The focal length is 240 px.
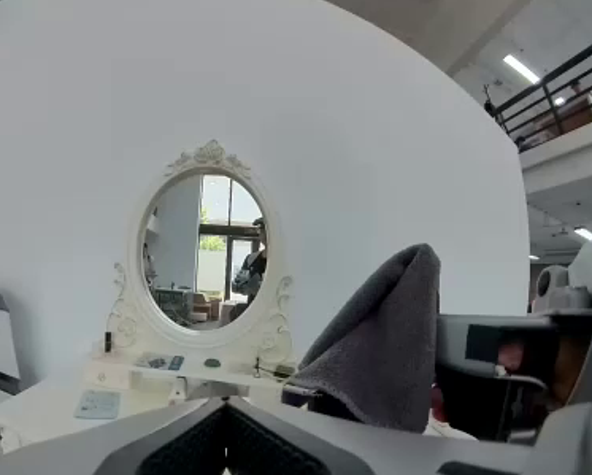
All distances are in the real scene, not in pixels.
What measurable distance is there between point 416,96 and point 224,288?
1.138m

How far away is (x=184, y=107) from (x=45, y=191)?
66.1 cm

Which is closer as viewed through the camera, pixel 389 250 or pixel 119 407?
pixel 119 407

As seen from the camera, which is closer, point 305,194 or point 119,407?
point 119,407

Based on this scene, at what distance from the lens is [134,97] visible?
0.771m

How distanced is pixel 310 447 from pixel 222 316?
780 mm

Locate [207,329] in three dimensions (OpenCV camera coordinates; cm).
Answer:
(-29.7, 31.5, 74.0)

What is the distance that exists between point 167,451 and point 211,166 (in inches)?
33.51

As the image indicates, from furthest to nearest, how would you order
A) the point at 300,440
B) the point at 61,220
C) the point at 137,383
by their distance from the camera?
the point at 61,220, the point at 137,383, the point at 300,440

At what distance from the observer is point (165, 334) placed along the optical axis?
0.666 metres

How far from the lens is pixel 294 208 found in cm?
83.2

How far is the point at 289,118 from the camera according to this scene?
87.8cm

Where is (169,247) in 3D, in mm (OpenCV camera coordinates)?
(-441, 22, 767)

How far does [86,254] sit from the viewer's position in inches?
25.37

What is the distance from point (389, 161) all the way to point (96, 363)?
1239 millimetres

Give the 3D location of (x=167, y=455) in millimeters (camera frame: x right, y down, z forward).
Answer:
(-35, 66, 47)

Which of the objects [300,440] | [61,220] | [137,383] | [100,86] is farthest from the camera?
[100,86]

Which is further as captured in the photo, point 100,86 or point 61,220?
point 100,86

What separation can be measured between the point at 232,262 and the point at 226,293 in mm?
109

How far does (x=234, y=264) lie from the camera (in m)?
0.814

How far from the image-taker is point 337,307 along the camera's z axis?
818mm

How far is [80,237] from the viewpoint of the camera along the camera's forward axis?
0.648 metres

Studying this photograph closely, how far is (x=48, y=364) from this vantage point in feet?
1.770
